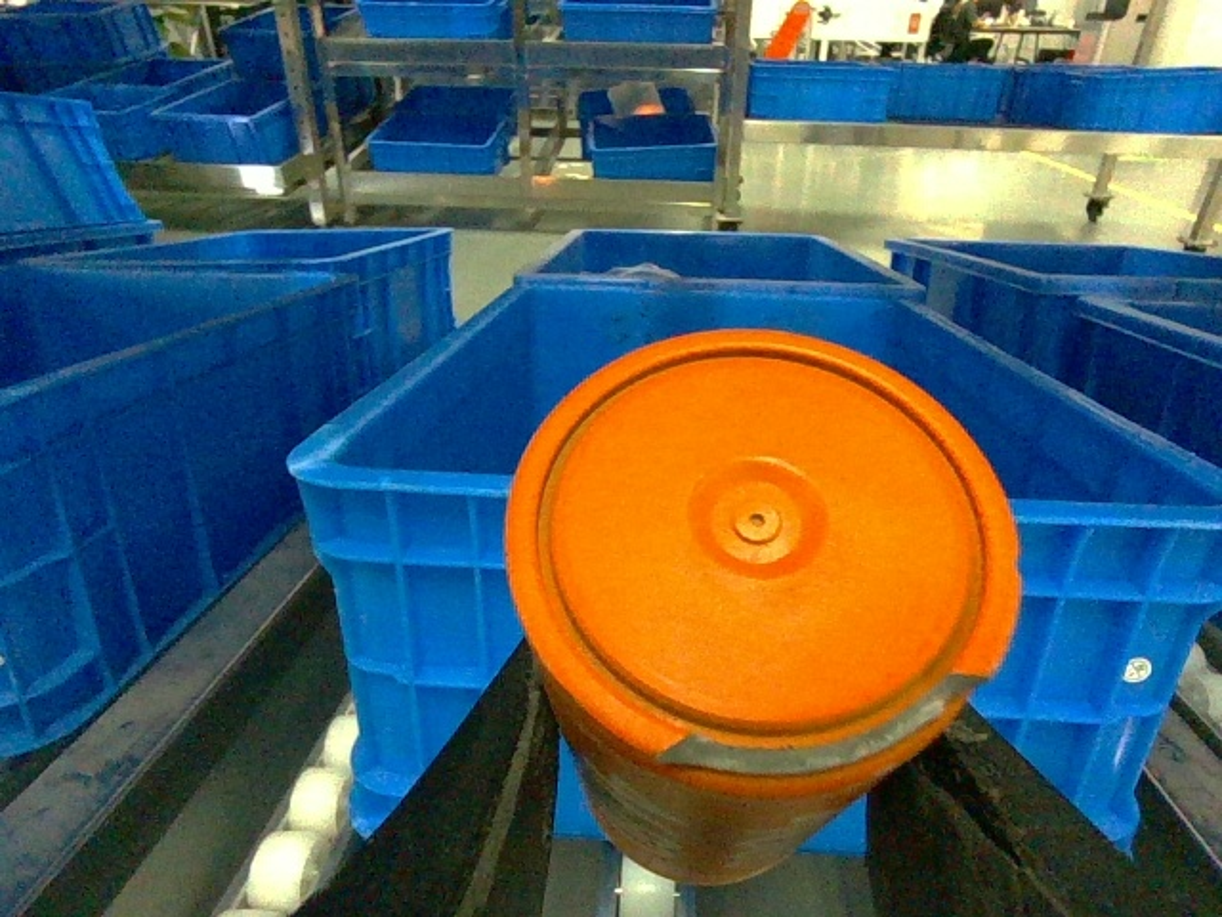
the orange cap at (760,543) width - 1.7 inches
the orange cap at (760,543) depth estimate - 2.5 inches
